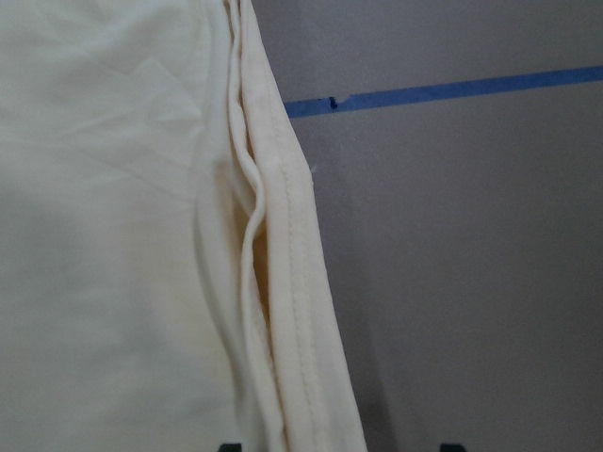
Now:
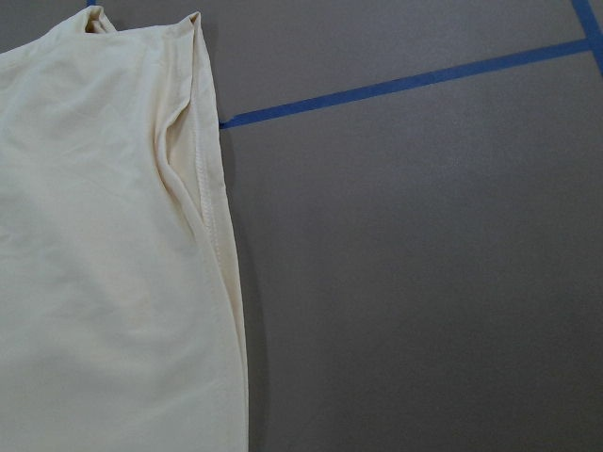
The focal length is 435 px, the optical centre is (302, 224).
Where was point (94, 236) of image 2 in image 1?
[163, 268]
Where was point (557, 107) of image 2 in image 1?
out of view
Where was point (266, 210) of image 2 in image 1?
[429, 234]
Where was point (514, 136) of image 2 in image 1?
out of view
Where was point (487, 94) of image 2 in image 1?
out of view
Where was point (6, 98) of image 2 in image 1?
out of view
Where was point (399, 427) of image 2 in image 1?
out of view
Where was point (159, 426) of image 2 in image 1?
out of view
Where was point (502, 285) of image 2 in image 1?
out of view
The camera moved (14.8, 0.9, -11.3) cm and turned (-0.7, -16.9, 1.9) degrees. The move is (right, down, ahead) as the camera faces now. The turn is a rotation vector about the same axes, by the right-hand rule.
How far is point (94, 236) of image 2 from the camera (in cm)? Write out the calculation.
In image 1: (163, 268)
Lens distortion: small
Corrected for the turn = (163, 268) rotated by (0.7, 16.9, -1.9) degrees = (297, 263)
Disparity in x = 297 - 94 = 203 px
Pixels from centre = 297 - 302 = -5 px
Depth = (focal length · move right - pixels from centre · move ahead) / disparity = (435 · 14.8 - (-5) · (-11.3)) / 203 = (6438 - 56.5) / 203 = 6381.5 / 203 = 31.4 cm
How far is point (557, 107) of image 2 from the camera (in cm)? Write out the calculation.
In image 1: out of view, so can't triangulate
Depth by eye ≈ 27.9 cm
